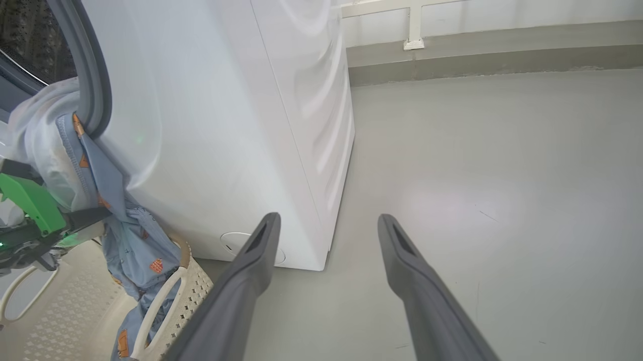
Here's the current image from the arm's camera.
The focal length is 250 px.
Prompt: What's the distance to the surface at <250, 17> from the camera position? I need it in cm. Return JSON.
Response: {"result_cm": 18.8}

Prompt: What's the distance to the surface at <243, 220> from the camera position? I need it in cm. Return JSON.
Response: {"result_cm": 32.6}

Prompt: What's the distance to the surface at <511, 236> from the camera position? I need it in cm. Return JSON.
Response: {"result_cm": 39.6}

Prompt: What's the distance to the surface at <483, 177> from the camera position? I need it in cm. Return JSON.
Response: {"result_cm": 49.7}

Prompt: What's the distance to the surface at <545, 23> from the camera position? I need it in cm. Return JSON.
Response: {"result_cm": 85.1}

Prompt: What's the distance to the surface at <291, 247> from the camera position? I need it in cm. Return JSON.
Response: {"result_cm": 35.2}

